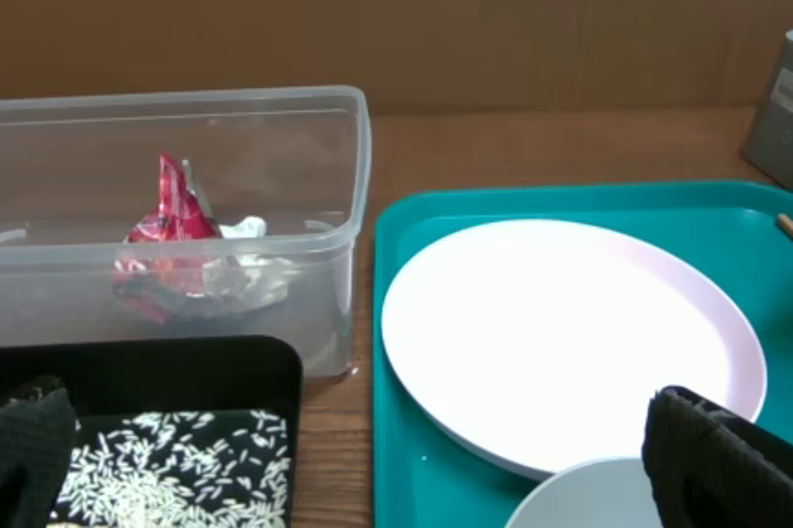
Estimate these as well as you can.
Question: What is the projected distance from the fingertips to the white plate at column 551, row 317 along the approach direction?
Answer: About 0.204 metres.

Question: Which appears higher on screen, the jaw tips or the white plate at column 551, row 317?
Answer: In the shot, the white plate at column 551, row 317 appears higher than the jaw tips.

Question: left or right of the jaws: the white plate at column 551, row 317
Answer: It's right for the white plate at column 551, row 317.

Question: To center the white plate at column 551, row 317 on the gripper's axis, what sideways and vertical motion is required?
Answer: Move 0.107 metres right and 0.137 metres down.

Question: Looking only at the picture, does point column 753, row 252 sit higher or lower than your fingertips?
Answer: Point column 753, row 252 is higher in the picture.

